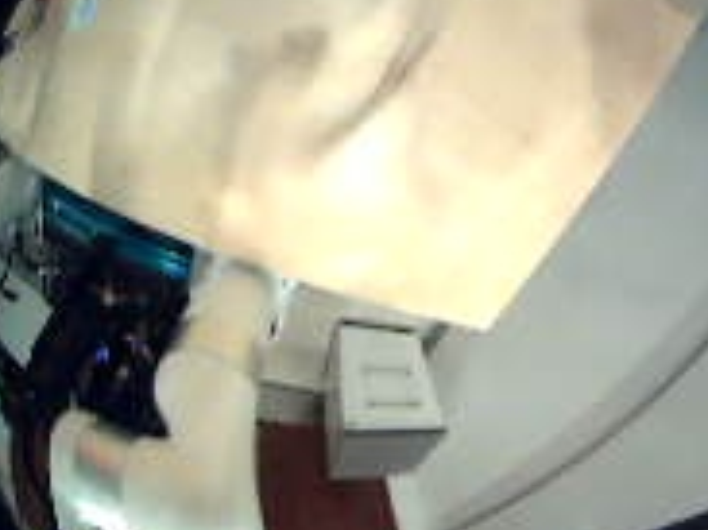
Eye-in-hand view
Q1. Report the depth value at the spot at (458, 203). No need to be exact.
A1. Around 29 centimetres.

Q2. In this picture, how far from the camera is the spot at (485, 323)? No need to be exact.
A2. Around 40 centimetres.

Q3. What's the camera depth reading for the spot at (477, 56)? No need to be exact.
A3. Around 21 centimetres.

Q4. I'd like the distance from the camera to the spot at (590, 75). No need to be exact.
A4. Around 20 centimetres.

